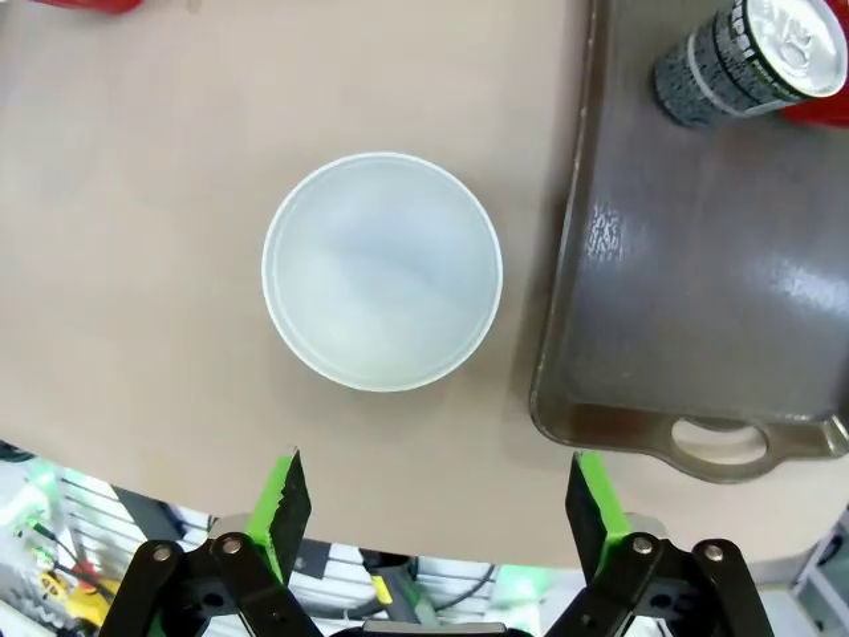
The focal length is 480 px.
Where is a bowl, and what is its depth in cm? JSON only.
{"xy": [382, 272], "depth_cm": 26.3}
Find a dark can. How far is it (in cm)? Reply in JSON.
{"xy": [750, 60], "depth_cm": 13.4}
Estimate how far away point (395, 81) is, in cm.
23.7
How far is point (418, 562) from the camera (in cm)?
49.6
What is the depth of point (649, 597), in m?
0.088
